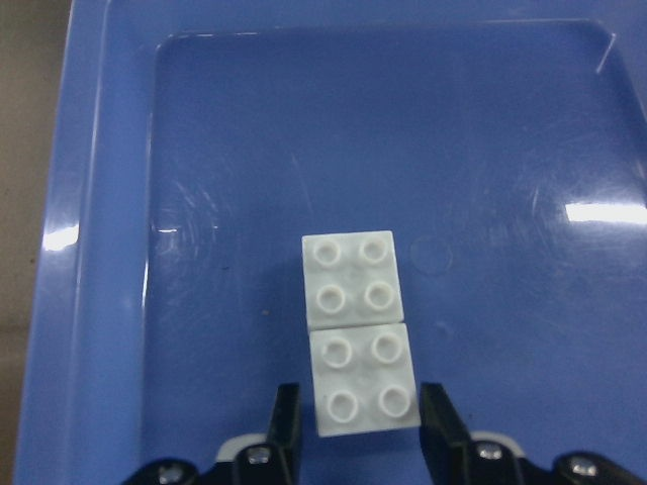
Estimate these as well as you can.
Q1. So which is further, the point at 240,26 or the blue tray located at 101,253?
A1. The point at 240,26

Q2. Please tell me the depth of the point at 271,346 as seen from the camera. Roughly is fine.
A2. Around 171 millimeters

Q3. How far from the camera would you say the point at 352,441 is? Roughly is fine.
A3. Around 161 millimeters

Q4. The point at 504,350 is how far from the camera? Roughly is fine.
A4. Around 173 millimeters

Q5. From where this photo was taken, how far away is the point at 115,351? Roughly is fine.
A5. Around 160 millimeters

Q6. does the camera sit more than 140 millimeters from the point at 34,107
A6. Yes

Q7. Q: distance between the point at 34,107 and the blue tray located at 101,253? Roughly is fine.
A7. Around 88 millimeters

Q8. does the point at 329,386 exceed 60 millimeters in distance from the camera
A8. Yes

